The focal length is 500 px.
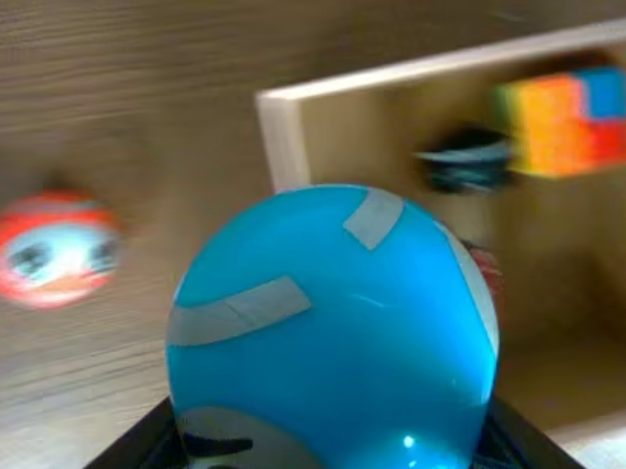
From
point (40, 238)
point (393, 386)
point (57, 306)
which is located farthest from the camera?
point (57, 306)

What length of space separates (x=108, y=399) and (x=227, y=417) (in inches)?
11.23

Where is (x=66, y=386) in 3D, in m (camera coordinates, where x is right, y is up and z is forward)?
(-0.152, -0.094, 0.313)

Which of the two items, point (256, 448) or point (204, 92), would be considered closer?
point (256, 448)

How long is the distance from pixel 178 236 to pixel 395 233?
24.6 centimetres

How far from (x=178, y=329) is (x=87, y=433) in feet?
0.978

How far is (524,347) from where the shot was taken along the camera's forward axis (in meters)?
0.326

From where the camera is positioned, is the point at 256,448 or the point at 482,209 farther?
the point at 482,209

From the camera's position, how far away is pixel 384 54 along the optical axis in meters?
0.289

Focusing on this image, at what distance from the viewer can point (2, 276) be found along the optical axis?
249 millimetres

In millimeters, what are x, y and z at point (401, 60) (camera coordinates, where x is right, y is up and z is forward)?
(53, 104, 290)

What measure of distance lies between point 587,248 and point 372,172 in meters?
0.154

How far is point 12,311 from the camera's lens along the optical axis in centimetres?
30.2

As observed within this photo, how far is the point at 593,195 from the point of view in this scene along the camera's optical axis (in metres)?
0.304

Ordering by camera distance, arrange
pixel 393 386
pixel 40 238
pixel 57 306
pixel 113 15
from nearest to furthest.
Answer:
pixel 393 386
pixel 40 238
pixel 113 15
pixel 57 306

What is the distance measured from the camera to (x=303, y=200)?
7.8 cm

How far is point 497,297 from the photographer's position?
1.052ft

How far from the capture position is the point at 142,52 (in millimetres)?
282

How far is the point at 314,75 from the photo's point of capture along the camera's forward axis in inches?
11.37

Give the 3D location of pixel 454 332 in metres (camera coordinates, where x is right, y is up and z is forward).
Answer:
(0.020, -0.014, 0.070)

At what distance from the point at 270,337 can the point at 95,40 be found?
270mm

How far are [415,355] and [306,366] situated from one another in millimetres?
15
